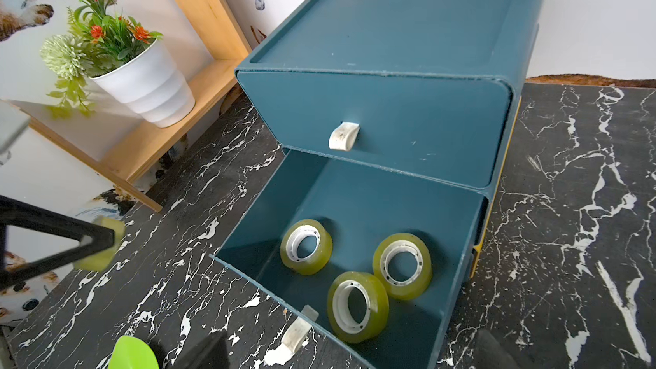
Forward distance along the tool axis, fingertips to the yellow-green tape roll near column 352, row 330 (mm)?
71 mm
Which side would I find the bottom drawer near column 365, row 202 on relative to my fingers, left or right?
right
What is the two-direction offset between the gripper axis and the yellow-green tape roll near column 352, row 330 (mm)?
2 mm to the left; 84 mm down
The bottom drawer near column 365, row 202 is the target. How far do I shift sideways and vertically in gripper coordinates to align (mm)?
11 mm to the right; 40 mm down
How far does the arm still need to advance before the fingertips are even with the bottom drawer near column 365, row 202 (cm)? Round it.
18 cm
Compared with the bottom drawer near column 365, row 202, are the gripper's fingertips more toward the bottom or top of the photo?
bottom
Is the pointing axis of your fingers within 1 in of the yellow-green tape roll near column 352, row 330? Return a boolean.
false
